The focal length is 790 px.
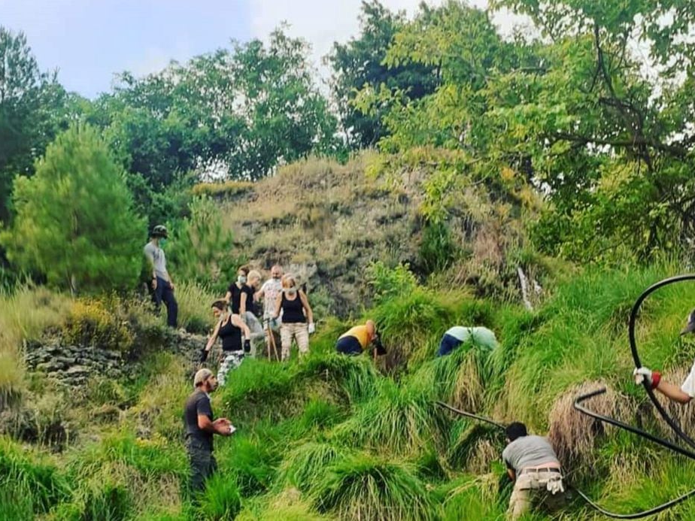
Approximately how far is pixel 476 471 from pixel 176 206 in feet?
44.9

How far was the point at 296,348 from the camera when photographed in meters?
12.6

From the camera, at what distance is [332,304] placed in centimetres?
1601

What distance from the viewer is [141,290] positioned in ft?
46.3

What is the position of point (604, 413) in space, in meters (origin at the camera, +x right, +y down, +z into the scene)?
(2.42, 1.44, 7.53)

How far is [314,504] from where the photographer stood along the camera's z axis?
748 cm

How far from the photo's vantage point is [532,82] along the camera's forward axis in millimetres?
10491

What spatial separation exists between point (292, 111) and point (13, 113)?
1499 cm

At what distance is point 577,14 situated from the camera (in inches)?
405

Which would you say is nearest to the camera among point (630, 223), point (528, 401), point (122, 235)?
point (528, 401)

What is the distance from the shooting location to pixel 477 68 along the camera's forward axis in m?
12.3

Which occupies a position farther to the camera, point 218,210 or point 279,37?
point 279,37

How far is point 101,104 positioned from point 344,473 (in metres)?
25.8

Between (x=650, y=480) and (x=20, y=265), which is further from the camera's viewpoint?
(x=20, y=265)

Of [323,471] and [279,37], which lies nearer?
[323,471]

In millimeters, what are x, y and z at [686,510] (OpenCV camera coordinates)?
(2633, 1941, 6224)

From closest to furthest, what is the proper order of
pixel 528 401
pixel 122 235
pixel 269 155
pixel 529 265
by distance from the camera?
pixel 528 401 → pixel 122 235 → pixel 529 265 → pixel 269 155

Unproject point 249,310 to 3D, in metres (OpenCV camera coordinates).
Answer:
(-1.60, 0.82, 12.91)

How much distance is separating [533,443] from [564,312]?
279cm

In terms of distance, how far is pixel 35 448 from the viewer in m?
9.35

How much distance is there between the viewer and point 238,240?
1817 cm

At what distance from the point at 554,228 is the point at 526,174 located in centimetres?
198

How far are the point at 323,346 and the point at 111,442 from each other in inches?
187
